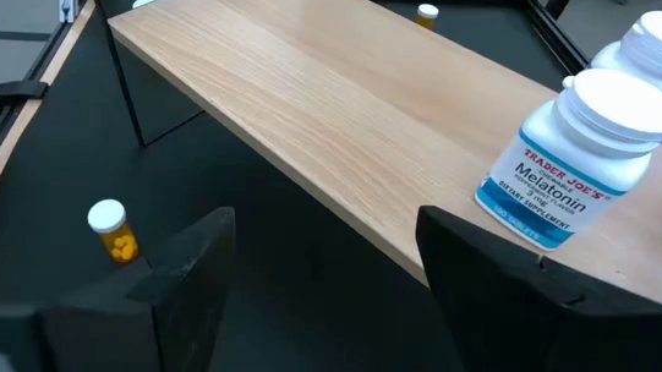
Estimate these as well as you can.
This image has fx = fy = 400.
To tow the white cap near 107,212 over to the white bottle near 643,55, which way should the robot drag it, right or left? Right.
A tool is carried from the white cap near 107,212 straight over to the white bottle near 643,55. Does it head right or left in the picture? Right.
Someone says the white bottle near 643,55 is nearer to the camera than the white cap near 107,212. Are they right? Yes.
